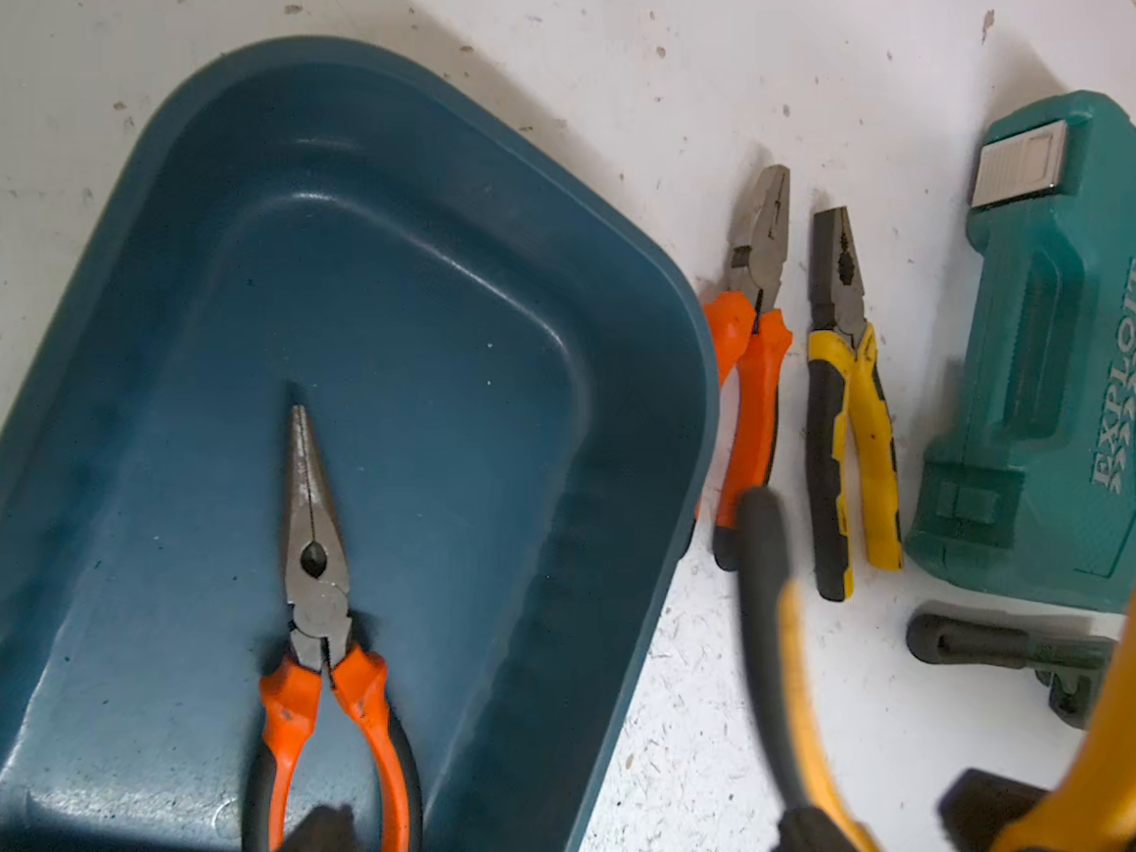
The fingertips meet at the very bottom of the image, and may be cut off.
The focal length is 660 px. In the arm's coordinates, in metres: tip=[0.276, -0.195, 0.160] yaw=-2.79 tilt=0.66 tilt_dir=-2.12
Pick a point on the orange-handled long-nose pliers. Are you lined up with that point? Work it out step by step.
Orange-handled long-nose pliers: at (327, 652)
Where the gripper would land if lowered vertically: (352, 607)
Gap right in the picture ≈ -0.007 m
Gap up in the picture ≈ -0.013 m
Picture right, in the arm's axes = (cos(yaw), sin(yaw)) = (cos(-2.79), sin(-2.79)) = (-0.939, -0.344)
Picture up, in the arm's axes = (-sin(yaw), cos(yaw)) = (0.344, -0.939)
Move = gap right × picture right + gap up × picture up = -0.007 × (-0.939, -0.344) + (-0.013) × (0.344, -0.939) = (0.002, 0.015) m
New position = tip + move = (0.276, -0.195) + (0.002, 0.015) = (0.278, -0.180) m
Length of the move = √(0.002² + 0.015²) = 0.015 m
Lined up (within 0.02 m)? 0.015 < 0.02, so yes
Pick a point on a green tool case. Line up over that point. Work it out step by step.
Green tool case: at (1045, 497)
Where the gripper would land if lowered vertically: (352, 607)
Gap right in the picture ≈ 0.330 m
Gap up in the picture ≈ 0.016 m
Picture right, in the arm's axes = (cos(yaw), sin(yaw)) = (cos(-2.79), sin(-2.79)) = (-0.939, -0.344)
Picture up, in the arm's axes = (-sin(yaw), cos(yaw)) = (0.344, -0.939)
Move = gap right × picture right + gap up × picture up = 0.330 × (-0.939, -0.344) + 0.016 × (0.344, -0.939) = (-0.304, -0.129) m
New position = tip + move = (0.276, -0.195) + (-0.304, -0.129) = (-0.028, -0.324) m
Length of the move = √((-0.304)² + (-0.129)²) = 0.330 m
Lined up before moving (within 0.02 m)? 0.330 ≥ 0.02, so no
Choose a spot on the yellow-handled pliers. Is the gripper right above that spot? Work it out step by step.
Yellow-handled pliers: at (842, 342)
Where the gripper would land if lowered vertically: (352, 607)
Gap right in the picture ≈ 0.220 m
Gap up in the picture ≈ 0.088 m
Picture right, in the arm's axes = (cos(yaw), sin(yaw)) = (cos(-2.79), sin(-2.79)) = (-0.939, -0.344)
Picture up, in the arm's axes = (-sin(yaw), cos(yaw)) = (0.344, -0.939)
Move = gap right × picture right + gap up × picture up = 0.220 × (-0.939, -0.344) + 0.088 × (0.344, -0.939) = (-0.176, -0.158) m
New position = tip + move = (0.276, -0.195) + (-0.176, -0.158) = (0.100, -0.353) m
Length of the move = √((-0.176)² + (-0.158)²) = 0.237 m
Lined up (within 0.02 m)? 0.237 ≥ 0.02, so no
